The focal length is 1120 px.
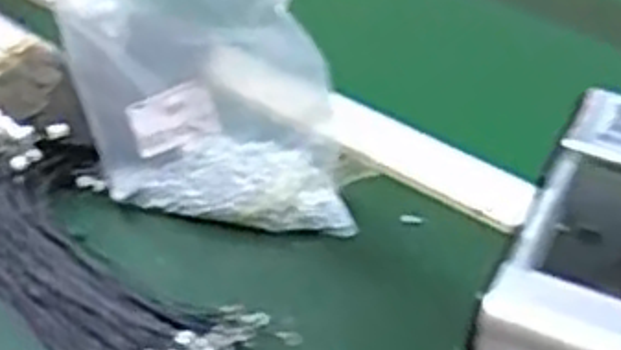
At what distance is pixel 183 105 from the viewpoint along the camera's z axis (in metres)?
0.525

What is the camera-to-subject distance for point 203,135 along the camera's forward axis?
54.2cm

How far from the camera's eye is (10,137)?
0.561 metres

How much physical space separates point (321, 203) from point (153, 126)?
0.298ft

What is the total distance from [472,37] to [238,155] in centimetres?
40.7

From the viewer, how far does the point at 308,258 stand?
0.544 meters

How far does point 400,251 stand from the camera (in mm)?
545

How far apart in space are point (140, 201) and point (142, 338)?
0.098 meters

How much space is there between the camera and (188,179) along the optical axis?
555mm

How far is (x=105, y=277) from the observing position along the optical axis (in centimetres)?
51.6

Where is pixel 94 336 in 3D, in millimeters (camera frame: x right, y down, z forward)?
(-93, 69, 475)

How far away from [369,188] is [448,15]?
1.286 ft

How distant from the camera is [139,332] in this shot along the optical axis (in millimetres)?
474

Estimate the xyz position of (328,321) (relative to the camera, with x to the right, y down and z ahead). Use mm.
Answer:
(8, 66, 509)

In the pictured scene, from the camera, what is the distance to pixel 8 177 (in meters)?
0.549

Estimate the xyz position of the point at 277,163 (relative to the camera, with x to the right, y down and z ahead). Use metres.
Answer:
(-0.016, -0.006, 0.536)
